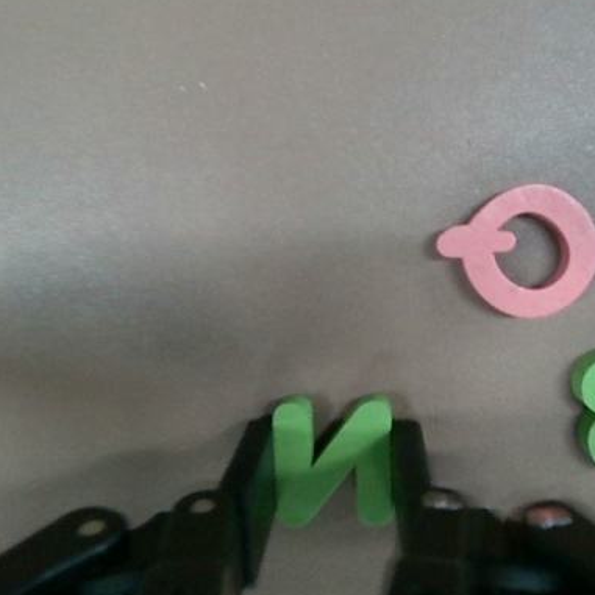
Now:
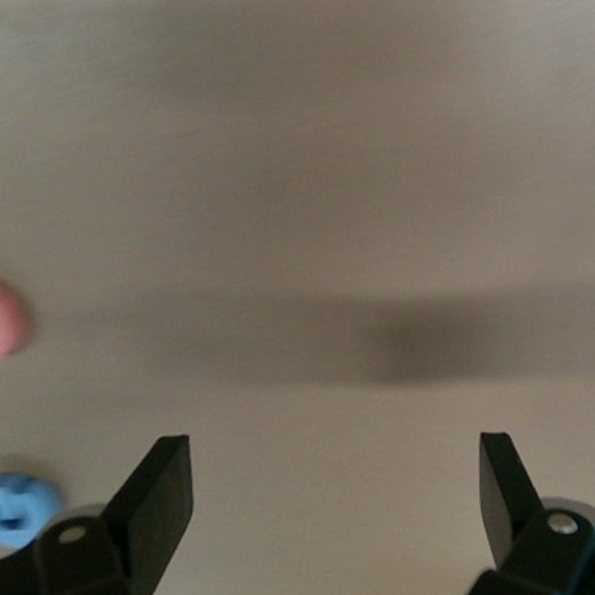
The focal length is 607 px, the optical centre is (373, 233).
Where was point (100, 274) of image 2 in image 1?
out of view
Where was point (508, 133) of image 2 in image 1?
out of view
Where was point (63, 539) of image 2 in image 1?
on the gripper
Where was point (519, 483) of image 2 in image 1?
on the gripper
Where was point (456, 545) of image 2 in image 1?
out of view
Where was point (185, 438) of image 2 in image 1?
on the gripper
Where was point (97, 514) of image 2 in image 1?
on the gripper
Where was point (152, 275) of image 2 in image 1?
out of view
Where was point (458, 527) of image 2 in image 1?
out of view
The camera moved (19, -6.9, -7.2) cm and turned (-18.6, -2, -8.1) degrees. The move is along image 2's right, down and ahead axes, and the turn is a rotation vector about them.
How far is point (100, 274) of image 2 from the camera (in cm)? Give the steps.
Match in image 1: out of view, so can't triangulate
Estimated depth ≈ 20.7 cm
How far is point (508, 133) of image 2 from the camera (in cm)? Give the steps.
Match in image 1: out of view, so can't triangulate
Estimated depth ≈ 17.8 cm
